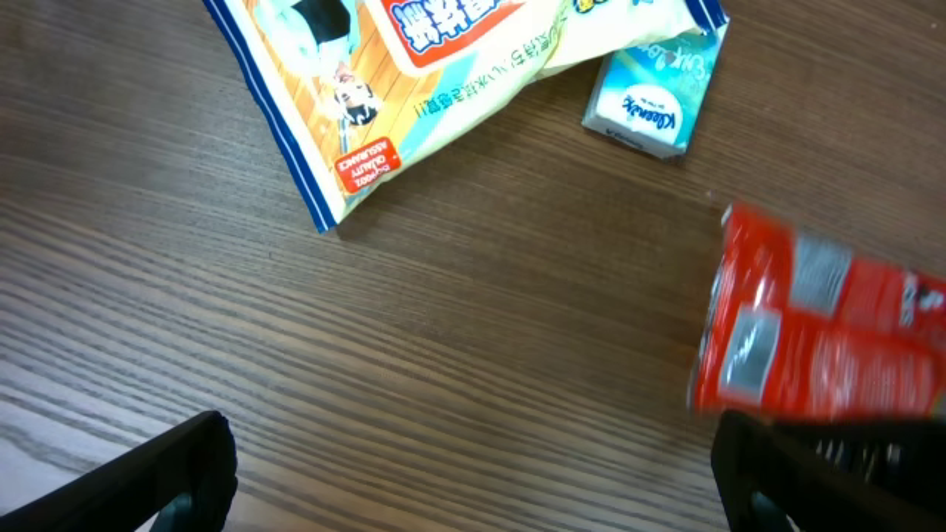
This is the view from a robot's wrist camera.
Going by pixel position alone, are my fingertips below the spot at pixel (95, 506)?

no

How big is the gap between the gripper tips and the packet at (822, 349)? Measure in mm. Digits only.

256

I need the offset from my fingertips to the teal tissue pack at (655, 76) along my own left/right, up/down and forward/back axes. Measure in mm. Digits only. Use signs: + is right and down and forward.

92, -53, 187

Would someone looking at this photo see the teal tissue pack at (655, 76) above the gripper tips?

yes

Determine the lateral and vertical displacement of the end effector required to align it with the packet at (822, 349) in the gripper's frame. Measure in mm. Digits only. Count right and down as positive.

193, 84

